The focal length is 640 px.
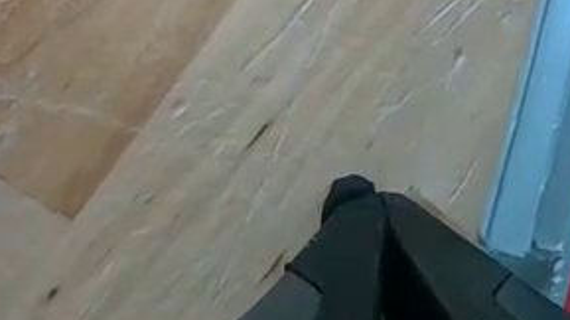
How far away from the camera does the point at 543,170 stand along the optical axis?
99 millimetres

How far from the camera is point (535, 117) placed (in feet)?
0.326

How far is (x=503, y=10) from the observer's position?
0.381 feet

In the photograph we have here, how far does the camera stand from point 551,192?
102 millimetres

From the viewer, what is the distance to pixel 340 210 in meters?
0.097

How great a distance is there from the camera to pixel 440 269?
7.6 centimetres
